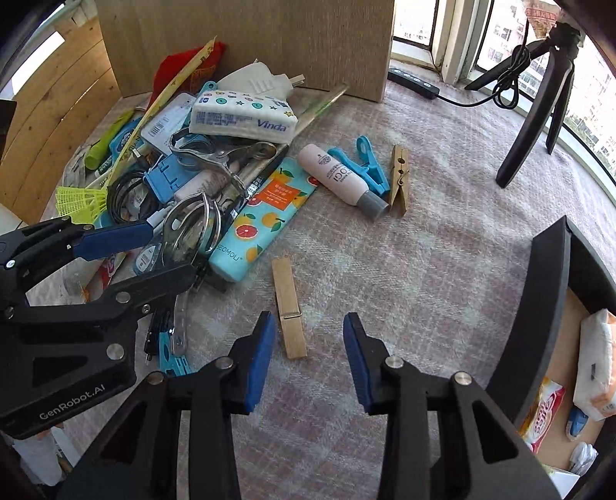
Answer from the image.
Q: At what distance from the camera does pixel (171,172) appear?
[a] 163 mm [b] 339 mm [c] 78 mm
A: a
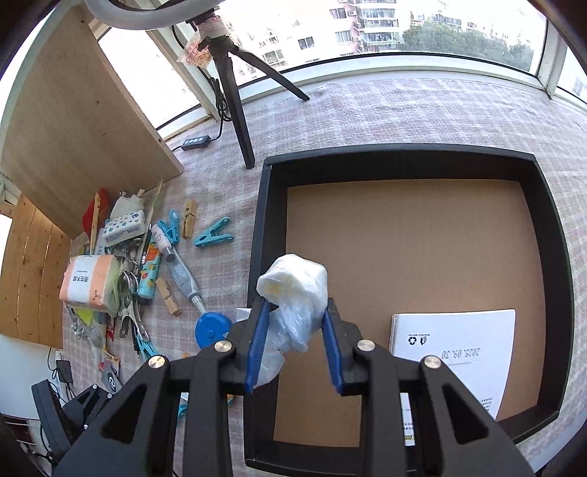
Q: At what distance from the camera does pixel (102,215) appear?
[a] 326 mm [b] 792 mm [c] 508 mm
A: a
